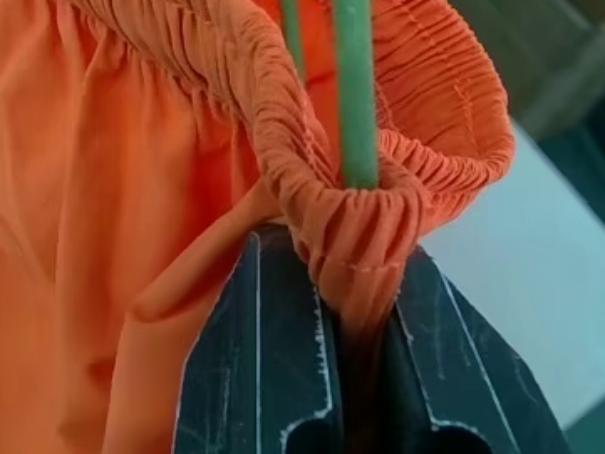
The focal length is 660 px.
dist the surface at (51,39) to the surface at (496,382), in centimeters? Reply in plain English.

Roughly 11.2 cm.

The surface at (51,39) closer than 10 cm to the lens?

no

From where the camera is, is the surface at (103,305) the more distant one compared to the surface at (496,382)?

yes

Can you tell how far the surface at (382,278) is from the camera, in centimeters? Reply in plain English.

The surface at (382,278) sits about 6.8 cm away.

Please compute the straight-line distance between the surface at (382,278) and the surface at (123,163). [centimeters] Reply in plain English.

Around 7.1 cm, point to point.

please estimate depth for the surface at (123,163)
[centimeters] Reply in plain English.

Estimated at 12.2 cm.

